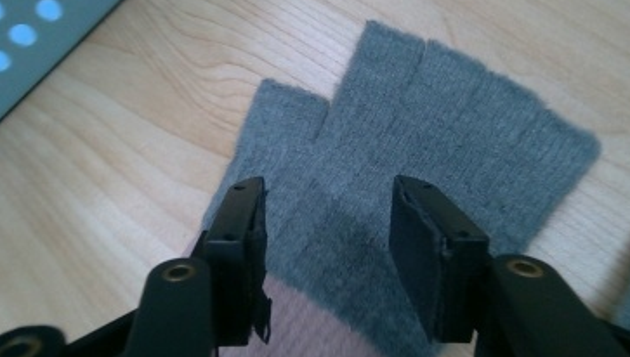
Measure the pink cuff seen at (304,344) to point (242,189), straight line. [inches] about 2.6 inches
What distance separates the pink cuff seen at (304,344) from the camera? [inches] about 5.1 inches
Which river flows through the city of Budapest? The Danube
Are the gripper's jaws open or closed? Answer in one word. Open
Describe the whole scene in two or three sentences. A knitted fingerless glove, mostly grey with a pink section, lies flat on a pale wood-grain surface. Two black gripper fingers reach in from the bottom of the view, one on each side of the glove. The corner of a blue-grey item with round holes shows at the top left.
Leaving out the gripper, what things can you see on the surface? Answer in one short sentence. There is a grey and pink fingerless glove and part of a blue-grey item with round holes.
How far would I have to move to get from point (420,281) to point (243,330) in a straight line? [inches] about 1.5 inches
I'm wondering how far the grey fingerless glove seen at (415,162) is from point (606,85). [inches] about 2.9 inches
